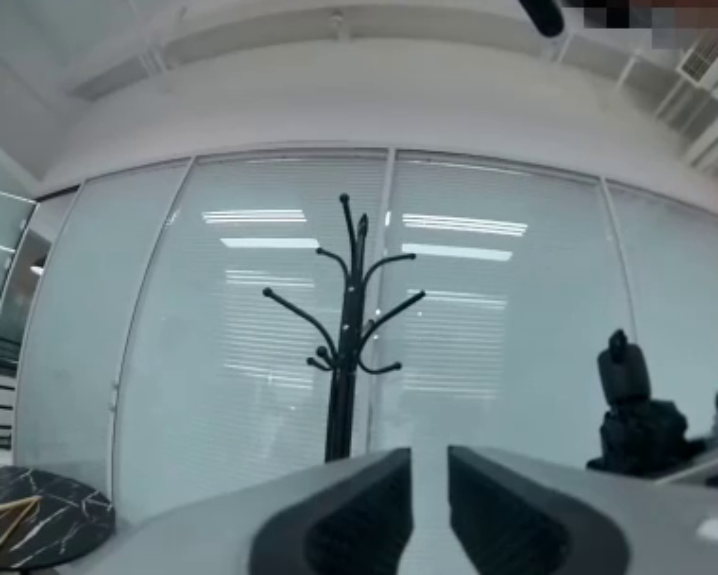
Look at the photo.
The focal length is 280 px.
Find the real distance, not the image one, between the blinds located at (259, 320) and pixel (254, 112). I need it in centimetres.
Approximately 129.7 centimetres.
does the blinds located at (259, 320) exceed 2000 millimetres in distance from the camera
no
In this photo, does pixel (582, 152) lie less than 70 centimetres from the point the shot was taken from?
no
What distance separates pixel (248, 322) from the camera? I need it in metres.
It's 1.086 metres away.
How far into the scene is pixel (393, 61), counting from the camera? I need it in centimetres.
The camera is 162.0 centimetres from pixel (393, 61).
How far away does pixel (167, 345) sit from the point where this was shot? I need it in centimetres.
I'd estimate 110.8 centimetres.
